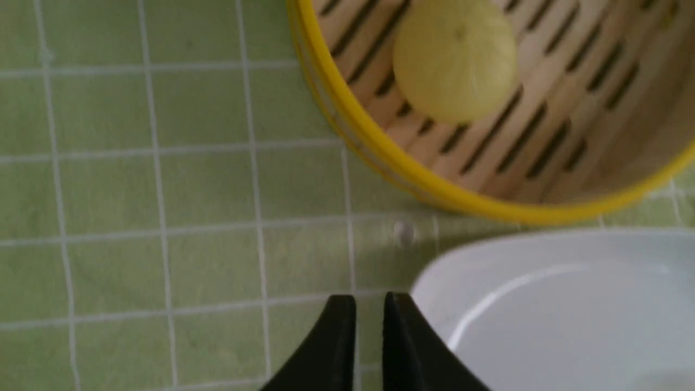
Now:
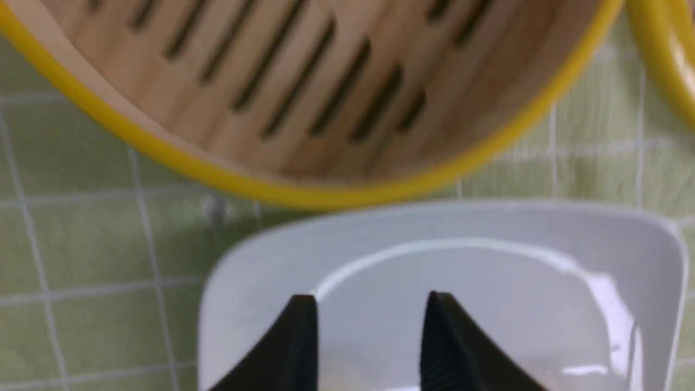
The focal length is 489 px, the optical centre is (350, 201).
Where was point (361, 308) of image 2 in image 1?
[518, 322]
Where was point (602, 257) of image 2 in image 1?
out of view
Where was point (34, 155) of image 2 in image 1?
[272, 187]
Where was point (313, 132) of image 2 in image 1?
[498, 171]
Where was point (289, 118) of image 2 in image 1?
[482, 159]
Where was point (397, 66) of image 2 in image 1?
[564, 123]
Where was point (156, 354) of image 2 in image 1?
hidden
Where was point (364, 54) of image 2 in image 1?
[540, 113]
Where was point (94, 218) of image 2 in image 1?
[310, 238]
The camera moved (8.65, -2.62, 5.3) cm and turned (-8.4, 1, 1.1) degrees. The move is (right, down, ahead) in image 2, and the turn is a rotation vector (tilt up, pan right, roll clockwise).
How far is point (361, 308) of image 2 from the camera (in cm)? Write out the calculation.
In image 1: (518, 322)
Lens distortion: small
Without the rotation = (518, 322) rotated by (8.4, -1, -1.1) degrees = (506, 245)
Disparity in x = 506 - 361 = 145 px
Pixels from centre = 506 - 350 = 156 px
Depth = (focal length * move right - pixels from centre * move ahead) / disparity = (489 * 8.65 - 156 * 5.3) / 145 = (4229.85 - 826.8) / 145 = 3403.05 / 145 = 23.5 cm
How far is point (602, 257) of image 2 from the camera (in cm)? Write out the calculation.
In image 1: out of view, so can't triangulate
Depth by eye ~ 25.0 cm
